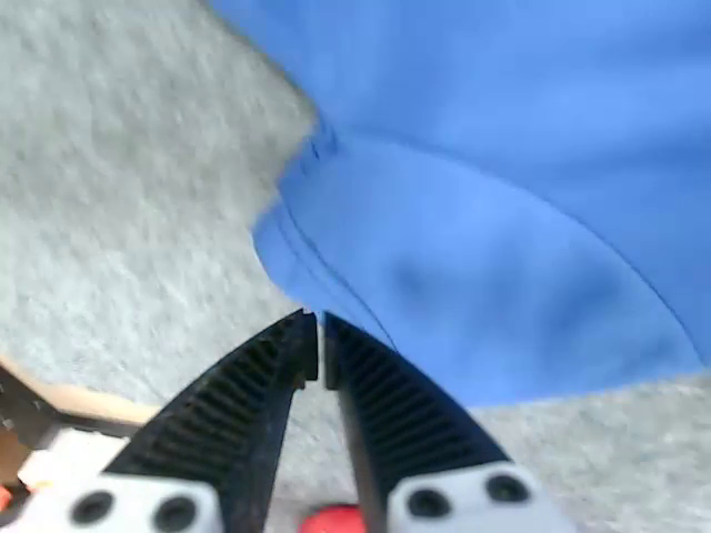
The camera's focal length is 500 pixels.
[request] what's the gap in depth from point column 703, row 245 to point column 182, row 353
Round it.
[reply] 6 centimeters.
[request] What distance is point column 301, row 84 from the camera at? Round it.
[reply] 12 centimeters.
[request] Is it the case that point column 432, row 481 lies farther from the camera than point column 79, row 371? Write 1 for yes and 0 for no.
[reply] 0
[request] At what distance from the camera does point column 366, row 292 appear? Round it.
[reply] 17 centimeters.
[request] Tell me how far it is between point column 703, row 245 and point column 182, row 353. Round it.
[reply] 18 centimeters.
